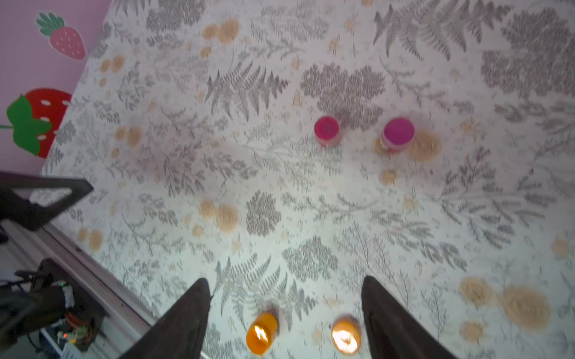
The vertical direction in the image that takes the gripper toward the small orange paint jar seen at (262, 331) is down.
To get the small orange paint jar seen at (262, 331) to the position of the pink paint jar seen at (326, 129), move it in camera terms 0.081 meters right, 0.234 meters up and 0.010 meters forward.
